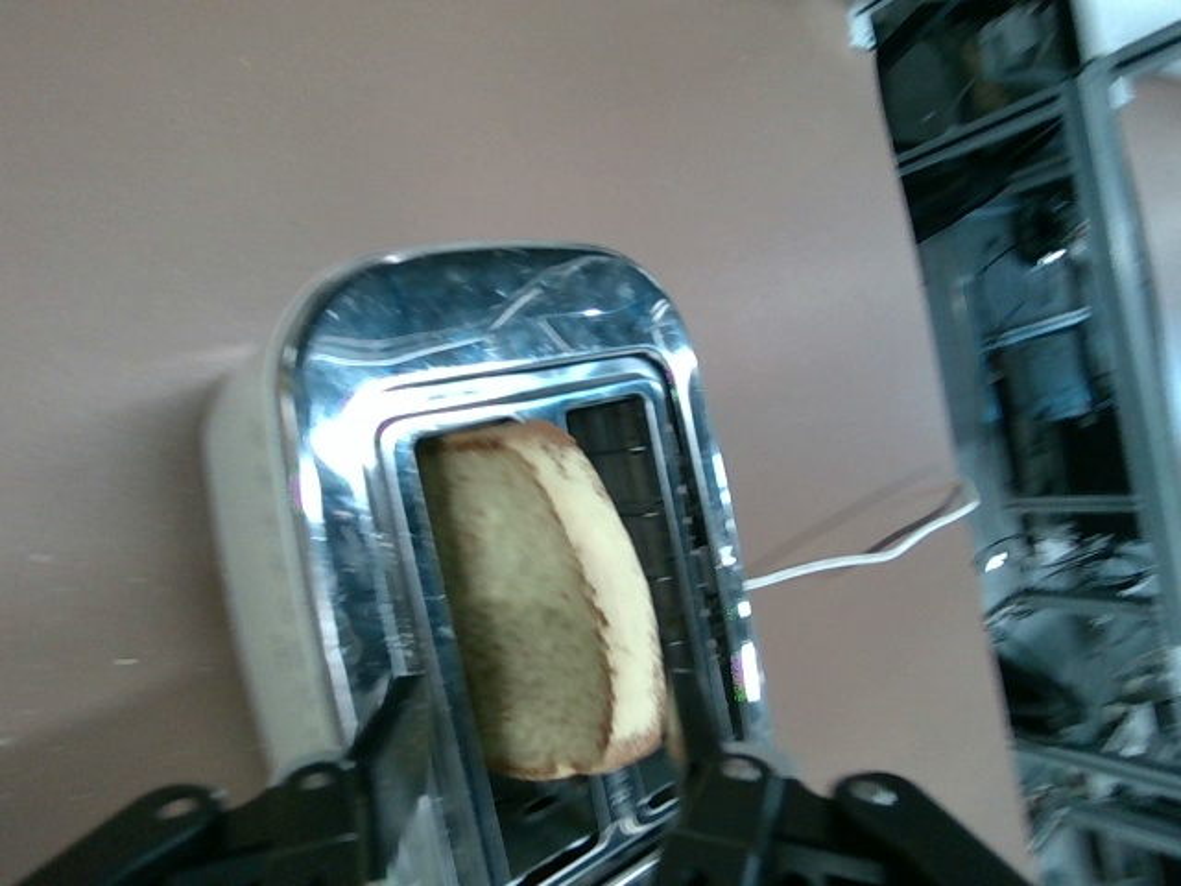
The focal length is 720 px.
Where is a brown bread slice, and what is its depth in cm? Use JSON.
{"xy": [545, 611], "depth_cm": 19.2}
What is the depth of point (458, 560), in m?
0.207
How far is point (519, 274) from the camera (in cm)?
22.5
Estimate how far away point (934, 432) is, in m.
0.681
